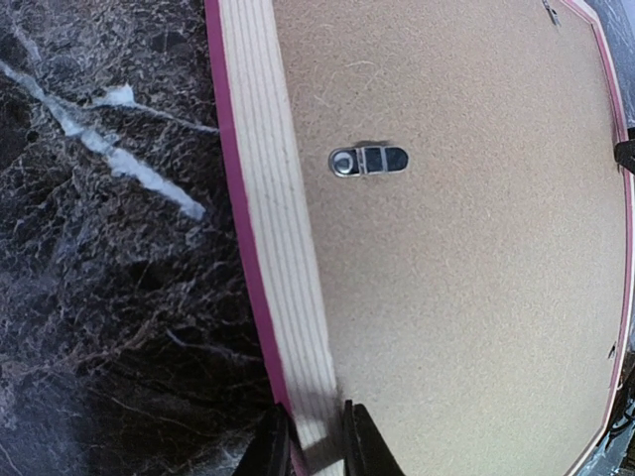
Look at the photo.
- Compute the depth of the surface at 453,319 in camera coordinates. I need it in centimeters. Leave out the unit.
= 11.2
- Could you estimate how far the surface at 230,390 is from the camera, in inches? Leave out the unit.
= 3.7
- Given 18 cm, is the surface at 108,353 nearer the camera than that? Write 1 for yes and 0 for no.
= 1
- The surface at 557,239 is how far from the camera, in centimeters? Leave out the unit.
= 14.0
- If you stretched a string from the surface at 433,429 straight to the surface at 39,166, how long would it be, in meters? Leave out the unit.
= 0.159
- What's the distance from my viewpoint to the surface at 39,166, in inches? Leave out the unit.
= 2.8
